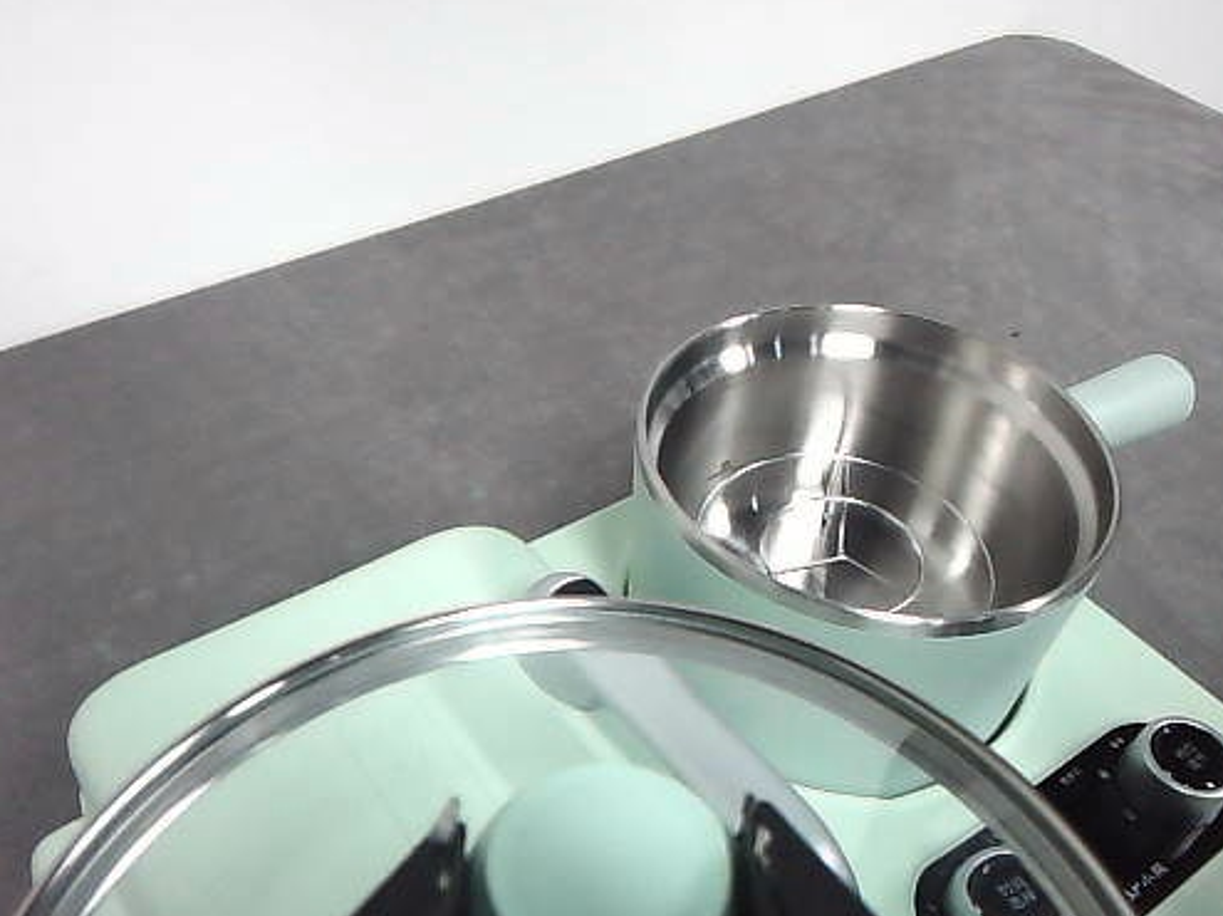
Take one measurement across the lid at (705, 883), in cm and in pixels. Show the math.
Physical size: about 15.0 cm
Edge pixels: (40, 883), (1107, 883)
Size in pixels = 1107 - 40 = 1067 px
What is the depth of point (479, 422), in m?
0.583
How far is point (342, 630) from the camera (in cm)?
38.0
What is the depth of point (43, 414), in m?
0.574
